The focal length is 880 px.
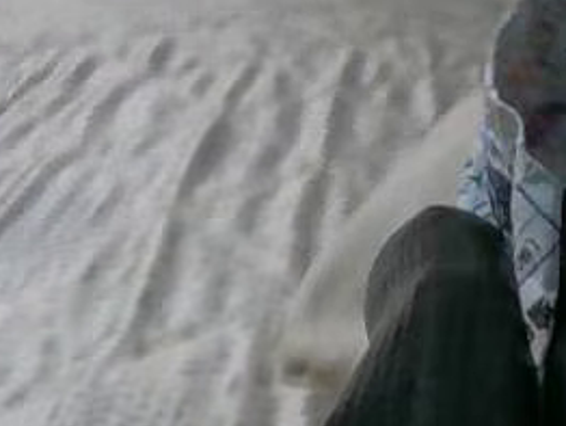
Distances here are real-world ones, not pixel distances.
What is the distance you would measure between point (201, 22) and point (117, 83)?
0.159m

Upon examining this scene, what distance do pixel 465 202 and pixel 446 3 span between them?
826 mm

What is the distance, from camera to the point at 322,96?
24.95 inches

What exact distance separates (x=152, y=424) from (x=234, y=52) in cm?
43.1

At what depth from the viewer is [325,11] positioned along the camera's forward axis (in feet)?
2.733

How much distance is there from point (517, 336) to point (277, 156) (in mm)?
476

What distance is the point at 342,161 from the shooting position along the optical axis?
53.9 centimetres

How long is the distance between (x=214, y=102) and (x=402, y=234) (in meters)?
0.536

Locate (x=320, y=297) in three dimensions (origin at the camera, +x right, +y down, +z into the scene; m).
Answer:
(0.013, 0.029, 0.302)

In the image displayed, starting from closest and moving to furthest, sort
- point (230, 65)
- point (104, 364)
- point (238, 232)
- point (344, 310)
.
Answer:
point (344, 310)
point (104, 364)
point (238, 232)
point (230, 65)

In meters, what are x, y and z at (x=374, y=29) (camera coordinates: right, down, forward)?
(0.083, -0.166, 0.788)

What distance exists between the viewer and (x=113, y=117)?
58.7cm

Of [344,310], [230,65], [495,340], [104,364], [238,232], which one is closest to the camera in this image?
[495,340]

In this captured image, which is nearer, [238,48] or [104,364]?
[104,364]

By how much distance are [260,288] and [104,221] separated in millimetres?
100

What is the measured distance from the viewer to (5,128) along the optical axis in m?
0.570

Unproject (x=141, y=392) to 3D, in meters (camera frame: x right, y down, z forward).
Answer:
(-0.051, 0.066, 0.343)

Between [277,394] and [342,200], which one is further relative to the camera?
[342,200]

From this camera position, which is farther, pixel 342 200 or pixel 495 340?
pixel 342 200

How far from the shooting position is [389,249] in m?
0.087

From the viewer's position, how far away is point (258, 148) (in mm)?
551

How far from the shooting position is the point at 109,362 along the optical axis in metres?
0.359

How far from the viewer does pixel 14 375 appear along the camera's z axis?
0.353 meters
